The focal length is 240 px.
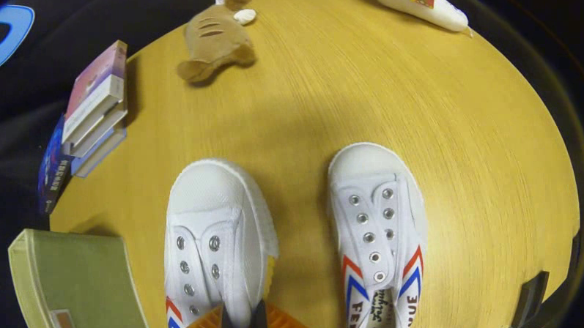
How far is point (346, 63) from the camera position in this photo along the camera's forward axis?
29.4 cm

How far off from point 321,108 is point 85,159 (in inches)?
17.18

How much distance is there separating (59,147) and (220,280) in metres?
0.516

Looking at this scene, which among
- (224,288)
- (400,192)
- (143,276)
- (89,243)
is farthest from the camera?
(143,276)

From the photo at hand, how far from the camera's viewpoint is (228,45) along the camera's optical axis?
300 mm

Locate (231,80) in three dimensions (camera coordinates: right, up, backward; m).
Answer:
(-0.083, 0.147, -0.335)

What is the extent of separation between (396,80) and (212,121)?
0.250m

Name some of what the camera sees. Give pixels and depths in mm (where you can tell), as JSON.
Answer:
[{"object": "round wooden table", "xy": [357, 85], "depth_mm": 278}, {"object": "green fabric storage box", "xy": [86, 297], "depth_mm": 172}, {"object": "white packet", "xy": [416, 1]}, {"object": "brown plush toy", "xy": [215, 41], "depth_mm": 298}]

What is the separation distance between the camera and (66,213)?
368 mm

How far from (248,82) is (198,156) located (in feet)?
0.460

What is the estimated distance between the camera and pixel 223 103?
1.061ft

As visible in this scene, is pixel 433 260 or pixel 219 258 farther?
pixel 433 260

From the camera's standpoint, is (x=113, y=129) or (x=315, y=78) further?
(x=113, y=129)

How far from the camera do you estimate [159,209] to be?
29.5 cm

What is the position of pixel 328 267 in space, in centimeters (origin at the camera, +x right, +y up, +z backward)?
(4.1, -11.7, -22.0)

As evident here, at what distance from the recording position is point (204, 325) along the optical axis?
8.7cm

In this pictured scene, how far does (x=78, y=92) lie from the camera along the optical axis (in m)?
0.337

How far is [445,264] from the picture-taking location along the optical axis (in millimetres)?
183
